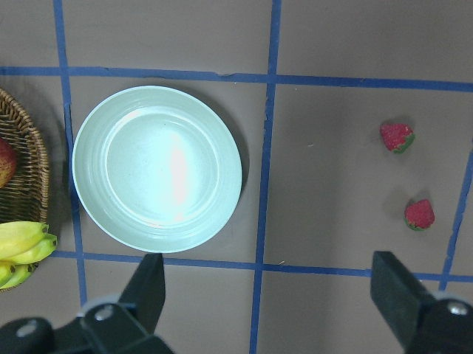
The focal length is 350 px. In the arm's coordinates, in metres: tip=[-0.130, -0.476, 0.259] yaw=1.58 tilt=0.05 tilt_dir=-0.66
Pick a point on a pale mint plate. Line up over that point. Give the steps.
Pale mint plate: pixel (157, 165)
Going straight down, the gripper lands at: (263, 155)
Gap right in the image ≈ -0.127 m
Gap up in the image ≈ -0.010 m
Image right, in the arm's axes = (cos(yaw), sin(yaw)) = (cos(1.58), sin(1.58)) = (-0.009, 1.000)
Image up, in the arm's axes = (-sin(yaw), cos(yaw)) = (-1.000, -0.009)
Move = gap right × image right + gap up × image up = -0.127 × (-0.009, 1.000) + (-0.010) × (-1.000, -0.009) = (0.011, -0.127) m
Goal = tip + move = (-0.130, -0.476) + (0.011, -0.127) = (-0.119, -0.603) m
Length of the move = √(0.011² + (-0.127)²) = 0.127 m
Lined up before the move (within 0.02 m)? 0.127 ≥ 0.02, so no
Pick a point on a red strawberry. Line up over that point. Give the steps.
Red strawberry: pixel (397, 136)
Going straight down, the gripper lands at: (263, 155)
Gap right in the image ≈ 0.142 m
Gap up in the image ≈ 0.026 m
Image right, in the arm's axes = (cos(yaw), sin(yaw)) = (cos(1.58), sin(1.58)) = (-0.009, 1.000)
Image up, in the arm's axes = (-sin(yaw), cos(yaw)) = (-1.000, -0.009)
Move = gap right × image right + gap up × image up = 0.142 × (-0.009, 1.000) + 0.026 × (-1.000, -0.009) = (-0.027, 0.142) m
Goal = tip + move = (-0.130, -0.476) + (-0.027, 0.142) = (-0.157, -0.334) m
Length of the move = √((-0.027)² + 0.142²) = 0.145 m
Lined up before the move (within 0.02 m)? 0.145 ≥ 0.02, so no
